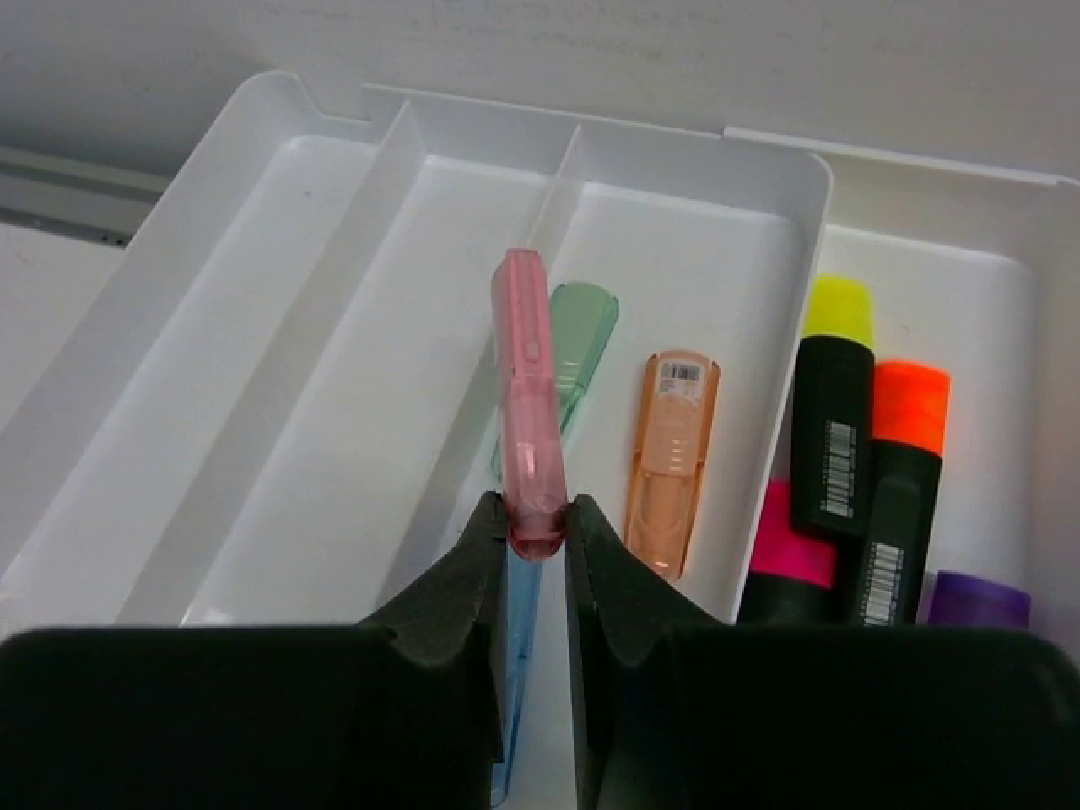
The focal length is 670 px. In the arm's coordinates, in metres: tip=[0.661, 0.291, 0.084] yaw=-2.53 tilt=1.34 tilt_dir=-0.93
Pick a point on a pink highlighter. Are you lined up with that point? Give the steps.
Pink highlighter: pixel (534, 473)
Going straight down, the gripper lands at: (539, 509)
Offset right in the image: about 0.000 m
Offset up in the image: about 0.004 m
Image right, in the arm's axes = (cos(yaw), sin(yaw)) = (cos(-2.53), sin(-2.53)) = (-0.819, -0.574)
Image up, in the arm's axes = (-sin(yaw), cos(yaw)) = (0.574, -0.819)
Move = offset right * image right + offset up * image up = 0.000 * (-0.819, -0.574) + 0.004 * (0.574, -0.819) = (0.002, -0.003) m
Goal = tip + move = (0.661, 0.291) + (0.002, -0.003) = (0.663, 0.288) m
Distance to move = sqrt(0.002^2 + (-0.003)^2) = 0.004 m
Lined up (within 0.02 m)? 0.004 < 0.02, so yes
